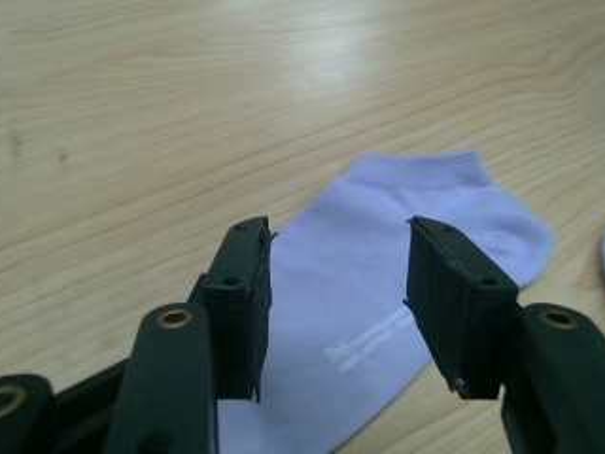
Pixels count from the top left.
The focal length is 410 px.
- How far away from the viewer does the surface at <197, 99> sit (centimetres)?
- around 22.9 cm
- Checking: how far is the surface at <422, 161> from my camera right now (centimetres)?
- around 19.3 cm
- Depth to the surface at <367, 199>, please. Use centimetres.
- around 18.4 cm
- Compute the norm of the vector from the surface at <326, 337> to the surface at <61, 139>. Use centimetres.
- around 16.6 cm
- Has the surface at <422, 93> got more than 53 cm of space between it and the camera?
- no
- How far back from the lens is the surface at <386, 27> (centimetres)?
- around 27.8 cm
